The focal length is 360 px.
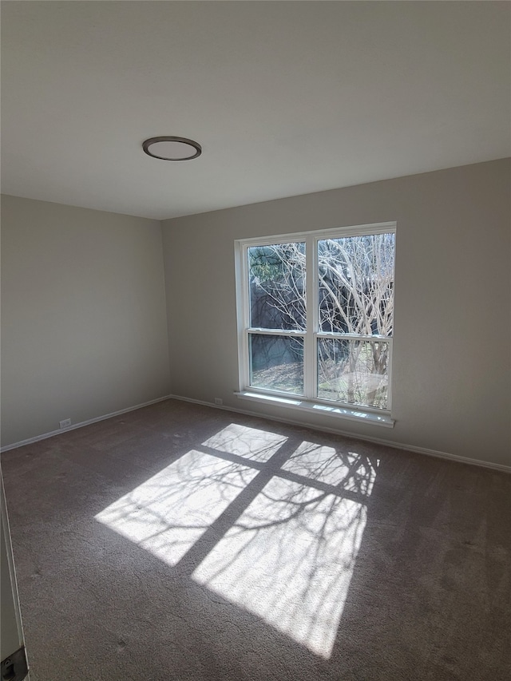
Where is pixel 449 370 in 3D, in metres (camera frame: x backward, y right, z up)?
(-3.11, 1.69, -0.26)

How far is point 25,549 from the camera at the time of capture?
219cm

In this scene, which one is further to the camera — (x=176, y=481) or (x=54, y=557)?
(x=176, y=481)

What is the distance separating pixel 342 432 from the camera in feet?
12.3

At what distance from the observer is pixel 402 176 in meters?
3.12

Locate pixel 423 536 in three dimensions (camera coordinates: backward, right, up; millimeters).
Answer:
(-2223, 1046, -1223)

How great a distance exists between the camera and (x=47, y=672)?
4.87ft

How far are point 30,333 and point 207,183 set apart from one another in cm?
236

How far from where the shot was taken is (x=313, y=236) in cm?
377

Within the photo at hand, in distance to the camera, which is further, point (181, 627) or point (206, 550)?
point (206, 550)

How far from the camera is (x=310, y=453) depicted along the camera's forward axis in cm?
335

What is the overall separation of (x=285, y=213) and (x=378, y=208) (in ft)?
3.21

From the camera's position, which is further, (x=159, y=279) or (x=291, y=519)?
(x=159, y=279)

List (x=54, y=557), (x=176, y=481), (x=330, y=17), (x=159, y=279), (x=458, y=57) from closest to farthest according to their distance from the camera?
(x=330, y=17)
(x=458, y=57)
(x=54, y=557)
(x=176, y=481)
(x=159, y=279)

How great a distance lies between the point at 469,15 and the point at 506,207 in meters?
1.87

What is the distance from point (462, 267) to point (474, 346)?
2.18 ft

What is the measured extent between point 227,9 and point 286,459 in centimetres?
303

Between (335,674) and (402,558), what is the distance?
80 cm

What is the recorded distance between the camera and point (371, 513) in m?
2.46

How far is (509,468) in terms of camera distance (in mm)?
2947

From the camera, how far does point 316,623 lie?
1.68 meters

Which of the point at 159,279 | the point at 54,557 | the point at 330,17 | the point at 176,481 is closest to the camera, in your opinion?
the point at 330,17

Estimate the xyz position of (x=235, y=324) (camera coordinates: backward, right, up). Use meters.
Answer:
(-4.39, -0.25, 0.20)
